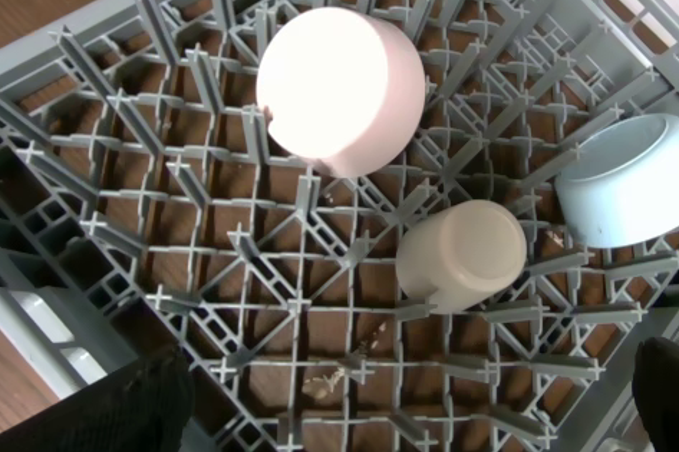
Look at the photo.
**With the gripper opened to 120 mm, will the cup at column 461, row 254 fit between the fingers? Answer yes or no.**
yes

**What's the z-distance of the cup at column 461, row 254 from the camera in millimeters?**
It's 274 mm away.

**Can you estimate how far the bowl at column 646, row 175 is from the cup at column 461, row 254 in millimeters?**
Somewhere around 135 mm.

